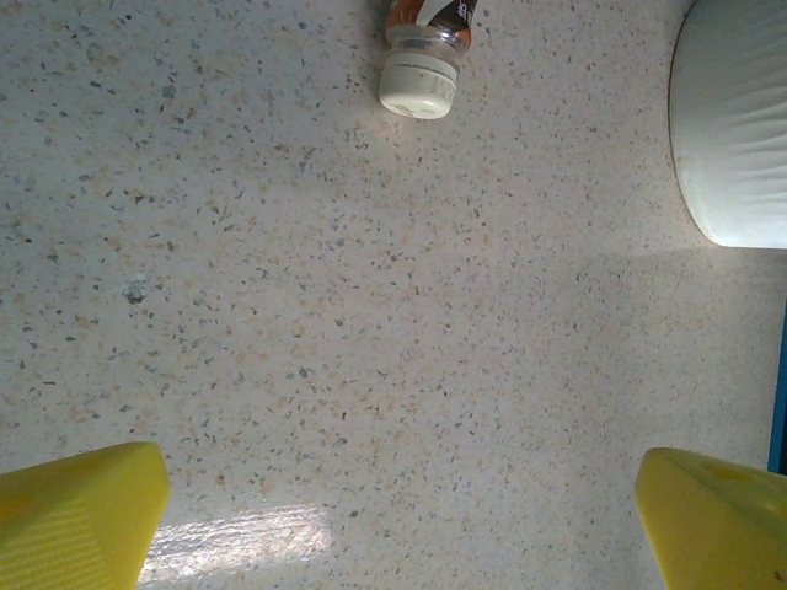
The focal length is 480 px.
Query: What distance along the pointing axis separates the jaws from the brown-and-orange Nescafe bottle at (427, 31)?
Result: 15.0 cm.
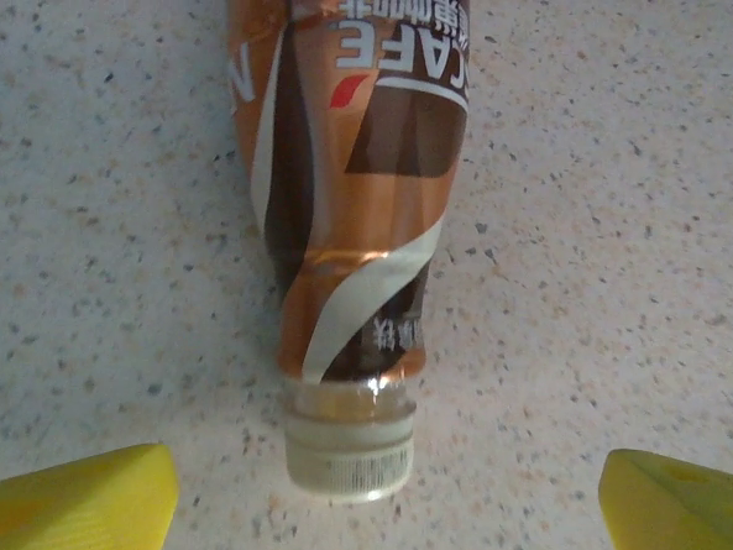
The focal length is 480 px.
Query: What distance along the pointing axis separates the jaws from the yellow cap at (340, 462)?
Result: 1.2 cm.
